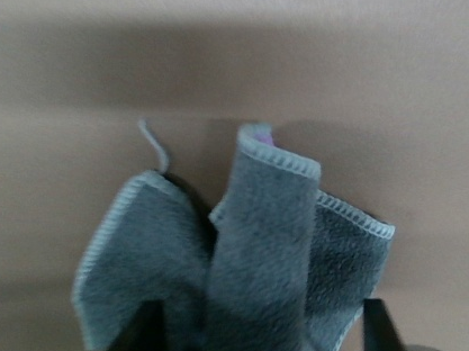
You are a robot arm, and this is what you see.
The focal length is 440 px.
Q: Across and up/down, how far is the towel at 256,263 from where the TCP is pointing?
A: 0.0 inches to the left / 1.1 inches up.
